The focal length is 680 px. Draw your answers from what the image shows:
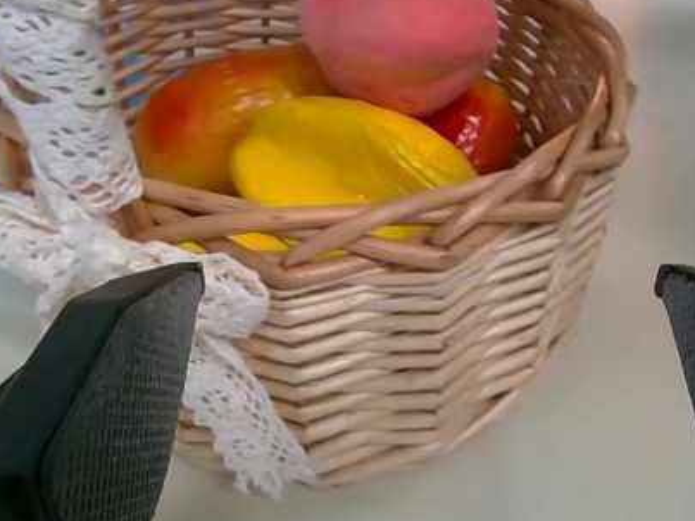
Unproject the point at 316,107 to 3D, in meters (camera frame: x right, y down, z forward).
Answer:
(-0.010, -0.050, 0.223)

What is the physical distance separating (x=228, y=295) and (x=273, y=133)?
94 millimetres

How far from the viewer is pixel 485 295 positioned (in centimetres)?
16.8

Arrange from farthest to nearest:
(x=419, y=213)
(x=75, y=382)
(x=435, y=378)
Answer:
(x=435, y=378), (x=419, y=213), (x=75, y=382)

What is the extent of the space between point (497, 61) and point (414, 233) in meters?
0.148

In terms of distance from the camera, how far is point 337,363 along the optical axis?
0.166 meters

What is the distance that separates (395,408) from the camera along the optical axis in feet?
0.603

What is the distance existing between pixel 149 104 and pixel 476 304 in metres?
0.161

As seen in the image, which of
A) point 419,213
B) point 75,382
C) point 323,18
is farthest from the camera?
point 323,18

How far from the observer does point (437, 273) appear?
15.1 cm

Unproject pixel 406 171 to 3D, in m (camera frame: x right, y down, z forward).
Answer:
(0.018, -0.027, 0.207)

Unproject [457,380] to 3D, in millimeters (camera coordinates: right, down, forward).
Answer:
(30, 33, 186)

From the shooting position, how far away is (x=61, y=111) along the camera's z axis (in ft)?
0.414

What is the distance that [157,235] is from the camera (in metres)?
0.144

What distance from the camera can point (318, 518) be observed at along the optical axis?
0.657ft

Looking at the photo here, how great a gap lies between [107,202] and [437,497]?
128 mm

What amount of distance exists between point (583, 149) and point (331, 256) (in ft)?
0.226

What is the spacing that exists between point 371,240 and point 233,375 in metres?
0.047

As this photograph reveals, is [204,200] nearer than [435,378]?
Yes

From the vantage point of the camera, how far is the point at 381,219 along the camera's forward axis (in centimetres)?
14.3

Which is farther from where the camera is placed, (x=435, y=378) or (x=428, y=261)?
(x=435, y=378)

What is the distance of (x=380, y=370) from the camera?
0.172 metres

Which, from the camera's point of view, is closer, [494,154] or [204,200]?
[204,200]
